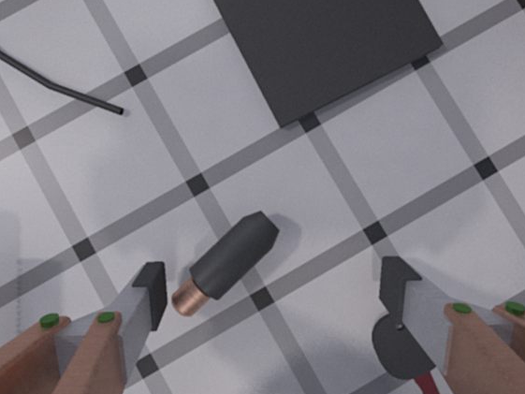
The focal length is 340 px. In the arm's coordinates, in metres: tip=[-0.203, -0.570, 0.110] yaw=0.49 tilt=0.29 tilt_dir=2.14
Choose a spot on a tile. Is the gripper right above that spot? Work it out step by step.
Tile: at (319, 29)
Going straight down, the gripper lands at: (272, 274)
Gap right in the picture ≈ 0.022 m
Gap up in the picture ≈ 0.104 m
Picture right, in the arm's axes = (cos(yaw), sin(yaw)) = (cos(0.49), sin(0.49)) = (0.882, 0.471)
Picture up, in the arm's axes = (-sin(yaw), cos(yaw)) = (-0.471, 0.882)
Move = gap right · picture right + gap up · picture up = 0.022 · (0.882, 0.471) + 0.104 · (-0.471, 0.882) = (-0.030, 0.102) m
New position = tip + move = (-0.203, -0.570) + (-0.030, 0.102) = (-0.233, -0.468) m
Distance to move = √((-0.030)² + 0.102²) = 0.106 m
Lined up (within 0.02 m)? 0.106 ≥ 0.02, so no
